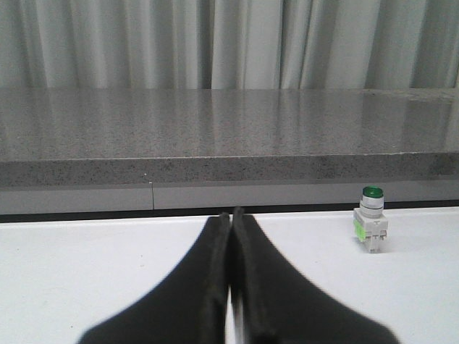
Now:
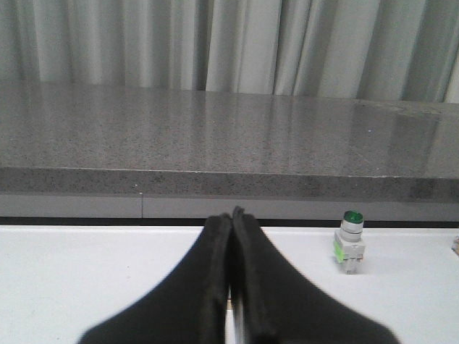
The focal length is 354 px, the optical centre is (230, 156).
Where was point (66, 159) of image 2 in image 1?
[74, 151]
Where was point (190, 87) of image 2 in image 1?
[195, 87]
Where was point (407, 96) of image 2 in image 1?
[416, 84]
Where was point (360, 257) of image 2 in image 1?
[384, 234]
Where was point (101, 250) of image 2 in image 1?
[113, 241]
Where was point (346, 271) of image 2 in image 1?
[369, 250]
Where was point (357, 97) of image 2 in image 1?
[365, 87]
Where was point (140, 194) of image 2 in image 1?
[150, 184]
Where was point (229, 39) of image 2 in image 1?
[232, 36]
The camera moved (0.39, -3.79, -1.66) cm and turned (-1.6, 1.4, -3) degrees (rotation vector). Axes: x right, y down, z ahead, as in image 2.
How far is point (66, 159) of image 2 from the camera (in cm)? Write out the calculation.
In image 1: (74, 151)
Lens distortion: small
Without the rotation = (74, 151) rotated by (1.6, -1.4, 3) degrees = (64, 133)
Shift in y = 133 - 159 = -26 px
Pixels from centre = 133 - 156 = -23 px
Depth = (focal length · move down - pixels from centre · move ahead) / shift = (354 · (-3.79) - (-23) · (-1.66)) / (-26) = (-1341.66 - 38.18) / (-26) = -1379.84 / (-26) = 53.1 cm
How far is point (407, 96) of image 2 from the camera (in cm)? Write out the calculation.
In image 1: (416, 84)
Lens distortion: small
Without the rotation = (416, 84) rotated by (1.6, -1.4, 3) degrees = (410, 84)
Shift in y = 84 - 96 = -12 px
Pixels from centre = 84 - 156 = -72 px
Depth = (focal length · move down - pixels from centre · move ahead) / shift = (354 · (-3.79) - (-72) · (-1.66)) / (-12) = (-1341.66 - 119.52) / (-12) = -1461.18 / (-12) = 121.8 cm
